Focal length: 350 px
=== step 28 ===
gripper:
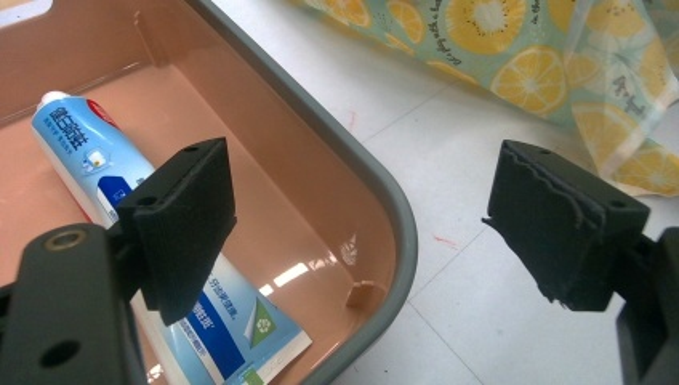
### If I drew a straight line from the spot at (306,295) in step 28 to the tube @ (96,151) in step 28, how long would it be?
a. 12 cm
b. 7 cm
a.

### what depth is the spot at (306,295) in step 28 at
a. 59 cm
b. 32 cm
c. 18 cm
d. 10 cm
c.

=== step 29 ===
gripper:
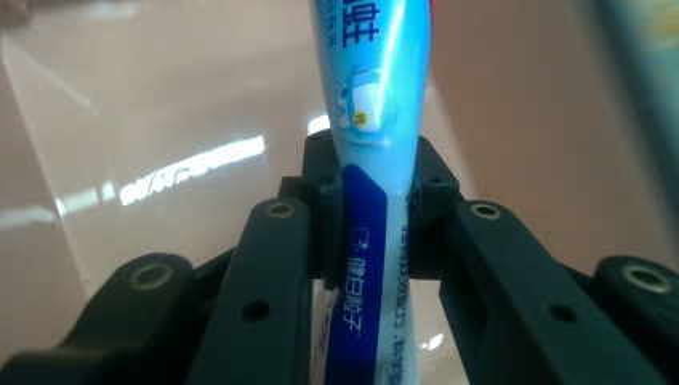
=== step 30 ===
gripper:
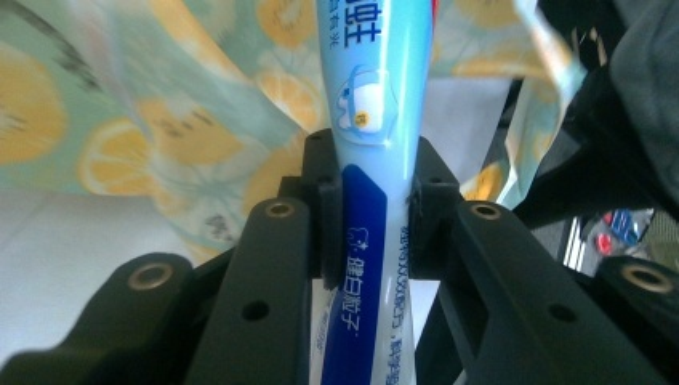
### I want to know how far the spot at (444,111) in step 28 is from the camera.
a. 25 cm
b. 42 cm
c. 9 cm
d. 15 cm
a.

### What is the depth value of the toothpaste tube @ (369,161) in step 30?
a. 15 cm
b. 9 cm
b.

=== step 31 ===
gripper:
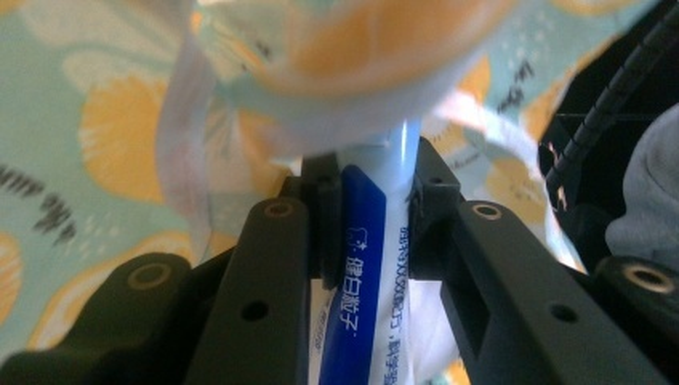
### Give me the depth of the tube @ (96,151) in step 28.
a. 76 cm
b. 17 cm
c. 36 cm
b.

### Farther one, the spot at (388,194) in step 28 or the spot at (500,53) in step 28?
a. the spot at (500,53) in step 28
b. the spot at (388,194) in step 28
a.

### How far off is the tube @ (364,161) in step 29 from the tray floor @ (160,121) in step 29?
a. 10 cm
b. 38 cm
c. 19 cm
a.

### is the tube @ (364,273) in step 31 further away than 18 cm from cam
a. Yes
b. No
b.

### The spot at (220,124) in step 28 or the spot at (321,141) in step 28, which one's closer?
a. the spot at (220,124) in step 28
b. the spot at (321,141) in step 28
b.

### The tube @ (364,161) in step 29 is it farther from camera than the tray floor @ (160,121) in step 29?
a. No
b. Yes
a.

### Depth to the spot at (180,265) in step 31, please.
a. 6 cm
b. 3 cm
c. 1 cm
a.

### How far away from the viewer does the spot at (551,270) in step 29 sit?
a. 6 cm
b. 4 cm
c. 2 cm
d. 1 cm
a.

